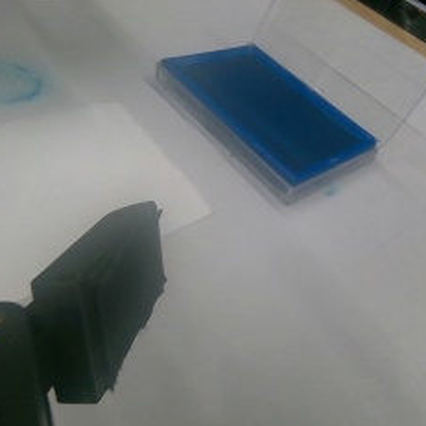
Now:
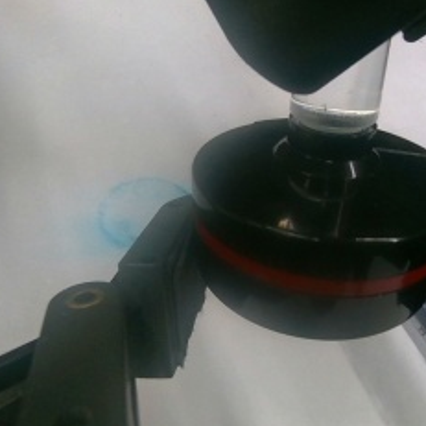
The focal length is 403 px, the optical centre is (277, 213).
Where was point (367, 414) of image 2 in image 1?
[174, 181]
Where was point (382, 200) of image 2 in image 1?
out of view
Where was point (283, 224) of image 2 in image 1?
out of view
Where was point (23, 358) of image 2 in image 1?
on the gripper
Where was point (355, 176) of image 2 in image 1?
out of view
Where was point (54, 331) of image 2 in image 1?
on the gripper
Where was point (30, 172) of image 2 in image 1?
out of view
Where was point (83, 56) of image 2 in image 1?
out of view
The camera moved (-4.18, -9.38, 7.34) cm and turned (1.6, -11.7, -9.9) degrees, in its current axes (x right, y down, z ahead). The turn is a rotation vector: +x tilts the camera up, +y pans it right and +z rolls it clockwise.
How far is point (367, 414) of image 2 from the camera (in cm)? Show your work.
Same point in image 1: (174, 181)
Lens distortion: small
Without the rotation = (174, 181) rotated by (-1.6, 11.7, 9.9) degrees = (264, 183)
Disparity in y = 183 − 414 = -231 px
Pixels from centre = 183 − 213 = -30 px
Depth = (focal length × move down − pixels from centre × move ahead) ÷ disparity = (403 × (-9.38) − (-30) × 7.34) ÷ (-231) = (-3780.14 − (-220.2)) ÷ (-231) = -3559.94 ÷ (-231) = 15.4 cm
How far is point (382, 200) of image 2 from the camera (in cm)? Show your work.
Same point in image 1: out of view, so can't triangulate
Estimated depth ≈ 7.6 cm
